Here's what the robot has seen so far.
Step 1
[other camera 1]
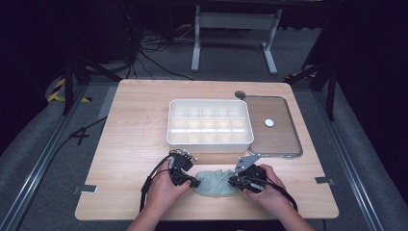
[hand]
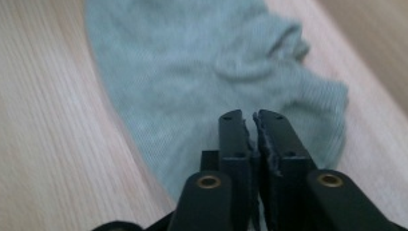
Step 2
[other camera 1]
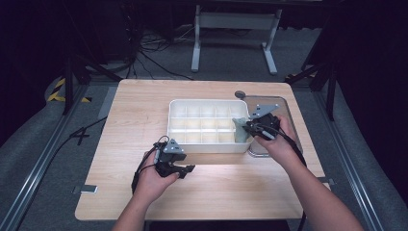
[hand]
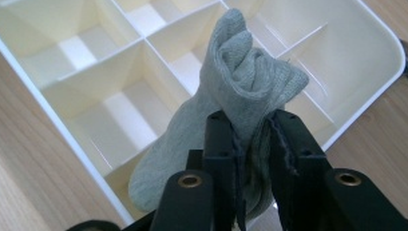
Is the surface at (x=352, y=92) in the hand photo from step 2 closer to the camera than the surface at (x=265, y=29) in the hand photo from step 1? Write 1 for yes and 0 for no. 0
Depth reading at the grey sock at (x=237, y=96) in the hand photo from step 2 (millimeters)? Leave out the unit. 88
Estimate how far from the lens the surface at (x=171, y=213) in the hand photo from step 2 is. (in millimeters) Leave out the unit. 58
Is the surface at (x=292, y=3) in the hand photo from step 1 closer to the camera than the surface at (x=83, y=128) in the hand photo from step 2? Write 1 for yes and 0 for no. 1
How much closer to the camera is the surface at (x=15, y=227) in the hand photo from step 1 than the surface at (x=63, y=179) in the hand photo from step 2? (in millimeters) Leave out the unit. 66
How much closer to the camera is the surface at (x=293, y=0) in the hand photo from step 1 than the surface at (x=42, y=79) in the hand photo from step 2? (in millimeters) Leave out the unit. 68
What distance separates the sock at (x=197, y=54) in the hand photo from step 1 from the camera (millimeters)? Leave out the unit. 119
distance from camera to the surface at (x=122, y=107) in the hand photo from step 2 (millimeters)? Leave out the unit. 210
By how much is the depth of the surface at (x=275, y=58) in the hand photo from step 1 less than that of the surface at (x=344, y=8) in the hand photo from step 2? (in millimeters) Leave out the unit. 89
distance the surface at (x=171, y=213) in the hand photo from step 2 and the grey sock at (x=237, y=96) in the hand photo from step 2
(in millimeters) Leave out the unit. 42
